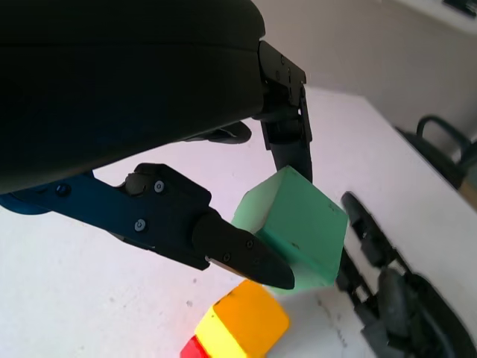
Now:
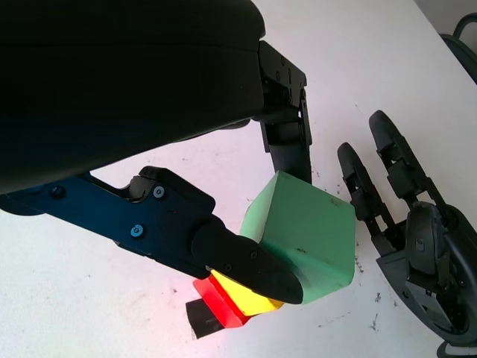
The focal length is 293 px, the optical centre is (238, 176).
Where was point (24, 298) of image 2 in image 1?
out of view
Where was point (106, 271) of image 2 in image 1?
[95, 334]
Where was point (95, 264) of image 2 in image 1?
[85, 327]
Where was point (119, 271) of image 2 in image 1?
[107, 334]
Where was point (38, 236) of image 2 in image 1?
[33, 300]
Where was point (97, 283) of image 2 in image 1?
[84, 348]
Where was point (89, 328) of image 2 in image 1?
out of view
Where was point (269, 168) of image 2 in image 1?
hidden
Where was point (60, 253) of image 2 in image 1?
[52, 317]
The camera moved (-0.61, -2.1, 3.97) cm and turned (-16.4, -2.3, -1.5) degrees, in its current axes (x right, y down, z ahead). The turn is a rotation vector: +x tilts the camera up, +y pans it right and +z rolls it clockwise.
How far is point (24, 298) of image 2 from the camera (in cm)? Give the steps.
In image 1: out of view, so can't triangulate
Depth ≈ 21.0 cm
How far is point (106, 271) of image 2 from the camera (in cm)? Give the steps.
In image 1: (95, 334)
Lens distortion: small
Corrected for the turn = (95, 334) rotated by (16.4, 2.3, 1.5) degrees = (120, 233)
Disparity in y = 233 - 271 = -38 px
Pixels from centre = 233 - 176 = 57 px
Depth = (focal length * move down - pixels from centre * move ahead) / disparity = (293 * (-2.1) - 57 * 3.97) / (-38) = (-615.3 - 226.29) / (-38) = -841.59 / (-38) = 22.1 cm
